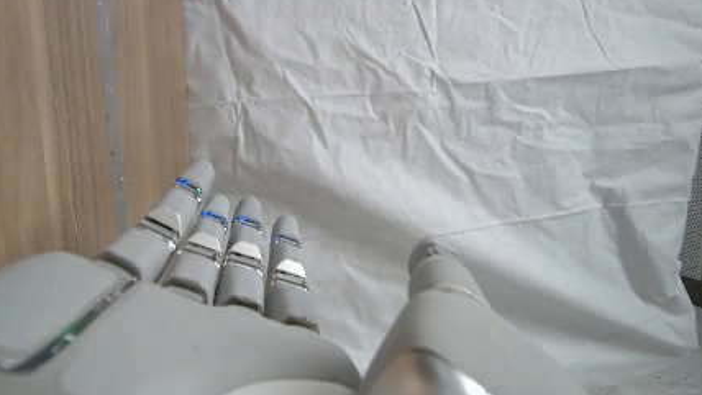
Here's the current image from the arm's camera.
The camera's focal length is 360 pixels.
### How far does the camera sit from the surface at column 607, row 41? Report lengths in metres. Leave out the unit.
0.64

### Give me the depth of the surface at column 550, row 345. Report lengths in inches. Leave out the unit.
27

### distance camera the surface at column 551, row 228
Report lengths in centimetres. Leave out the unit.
67

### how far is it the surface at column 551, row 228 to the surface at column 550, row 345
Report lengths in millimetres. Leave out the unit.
198

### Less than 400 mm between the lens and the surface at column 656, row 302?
No.

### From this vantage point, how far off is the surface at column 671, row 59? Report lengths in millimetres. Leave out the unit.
668

